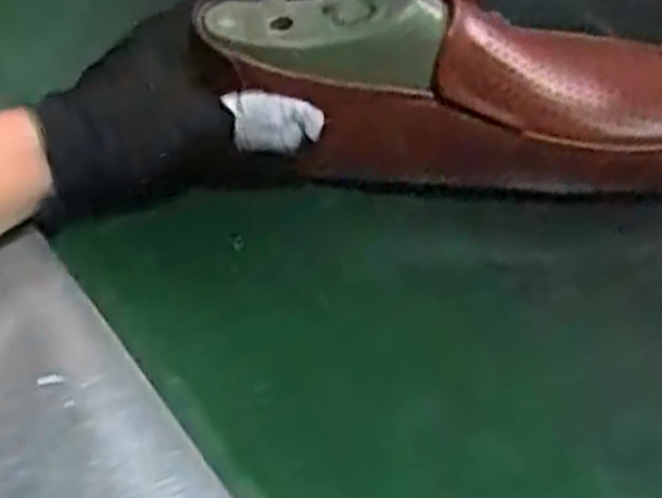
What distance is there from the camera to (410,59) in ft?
1.544

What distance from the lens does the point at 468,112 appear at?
1.592 ft

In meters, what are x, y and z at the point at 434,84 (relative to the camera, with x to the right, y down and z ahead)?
(0.049, -0.078, 0.477)

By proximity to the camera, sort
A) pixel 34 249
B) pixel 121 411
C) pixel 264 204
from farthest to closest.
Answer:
pixel 264 204 > pixel 34 249 > pixel 121 411

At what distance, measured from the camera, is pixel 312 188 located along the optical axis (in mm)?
517

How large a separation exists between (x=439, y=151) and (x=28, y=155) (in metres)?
0.199

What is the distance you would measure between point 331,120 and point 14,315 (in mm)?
177

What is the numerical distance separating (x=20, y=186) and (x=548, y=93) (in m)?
0.248

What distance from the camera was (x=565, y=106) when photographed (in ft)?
1.573

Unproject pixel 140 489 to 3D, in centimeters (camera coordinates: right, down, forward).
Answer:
(-7.6, 9.6, 40.2)

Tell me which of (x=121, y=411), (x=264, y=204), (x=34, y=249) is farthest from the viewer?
(x=264, y=204)

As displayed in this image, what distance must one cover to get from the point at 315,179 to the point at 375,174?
0.102 ft

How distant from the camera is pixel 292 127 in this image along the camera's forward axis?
47.7cm

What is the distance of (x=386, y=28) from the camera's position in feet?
1.521

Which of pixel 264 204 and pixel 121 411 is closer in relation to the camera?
pixel 121 411

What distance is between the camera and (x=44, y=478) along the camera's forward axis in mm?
400

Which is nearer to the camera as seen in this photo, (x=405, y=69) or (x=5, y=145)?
(x=5, y=145)

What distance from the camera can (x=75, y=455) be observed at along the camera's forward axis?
40.6cm

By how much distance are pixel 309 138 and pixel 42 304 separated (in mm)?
146

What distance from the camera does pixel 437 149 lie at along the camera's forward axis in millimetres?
501

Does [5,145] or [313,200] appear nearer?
[5,145]

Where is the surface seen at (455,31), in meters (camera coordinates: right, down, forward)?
(0.057, -0.100, 0.459)

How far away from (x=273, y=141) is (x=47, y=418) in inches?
6.53
